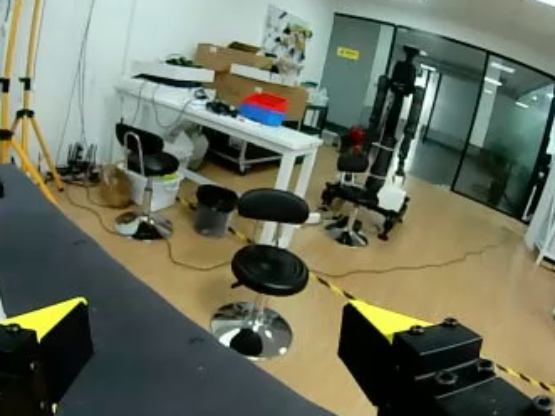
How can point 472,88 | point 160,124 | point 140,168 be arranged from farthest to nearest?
1. point 472,88
2. point 160,124
3. point 140,168

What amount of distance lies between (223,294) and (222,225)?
0.565 meters

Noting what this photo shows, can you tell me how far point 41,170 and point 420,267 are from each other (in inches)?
114.17

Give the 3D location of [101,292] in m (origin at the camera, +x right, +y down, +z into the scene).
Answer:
(-0.245, 0.124, 0.448)

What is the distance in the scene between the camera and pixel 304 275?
1370mm

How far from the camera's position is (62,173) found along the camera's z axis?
231.7cm

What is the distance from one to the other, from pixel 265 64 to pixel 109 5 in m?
1.624

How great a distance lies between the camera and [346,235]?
2.622m

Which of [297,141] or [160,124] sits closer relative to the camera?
[297,141]

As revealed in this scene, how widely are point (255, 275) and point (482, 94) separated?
4.509 m

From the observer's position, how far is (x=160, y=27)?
2.504 meters

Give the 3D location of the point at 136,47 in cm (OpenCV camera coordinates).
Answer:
(-107.7, -126.6, 241.9)

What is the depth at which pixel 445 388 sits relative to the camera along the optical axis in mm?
64

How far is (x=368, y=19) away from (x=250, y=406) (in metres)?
5.395

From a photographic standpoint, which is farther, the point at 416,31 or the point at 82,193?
the point at 416,31

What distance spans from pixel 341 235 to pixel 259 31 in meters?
2.419

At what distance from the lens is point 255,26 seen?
347.3 centimetres

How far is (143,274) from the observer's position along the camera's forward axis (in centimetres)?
169.6

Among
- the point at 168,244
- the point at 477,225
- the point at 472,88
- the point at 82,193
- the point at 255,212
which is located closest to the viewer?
the point at 255,212

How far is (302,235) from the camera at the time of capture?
2552mm

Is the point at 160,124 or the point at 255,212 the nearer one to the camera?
the point at 255,212

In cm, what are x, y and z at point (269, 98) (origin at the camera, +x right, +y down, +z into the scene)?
(-4.0, -66.1, 206.9)

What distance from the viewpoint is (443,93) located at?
4459 millimetres
